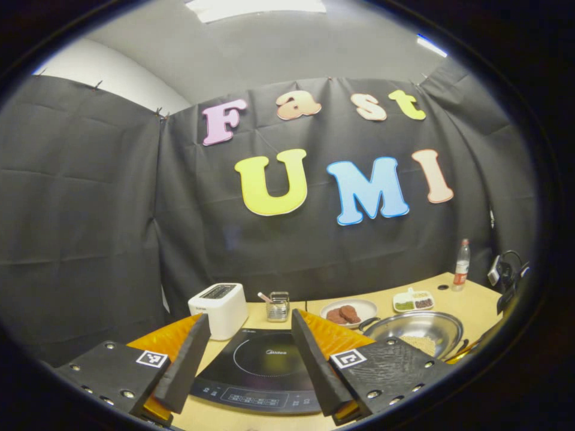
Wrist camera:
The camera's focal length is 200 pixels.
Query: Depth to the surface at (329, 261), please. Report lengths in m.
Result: The surface at (329, 261) sits about 0.857m away.
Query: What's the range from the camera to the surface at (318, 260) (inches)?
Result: 33.9in from the camera.
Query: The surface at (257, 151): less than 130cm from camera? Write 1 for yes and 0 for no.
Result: 1
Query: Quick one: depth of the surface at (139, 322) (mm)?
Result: It's roughly 602mm from the lens.
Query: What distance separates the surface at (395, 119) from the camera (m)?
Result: It's 0.886m away.
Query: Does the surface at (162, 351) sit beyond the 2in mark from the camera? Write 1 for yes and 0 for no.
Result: 1
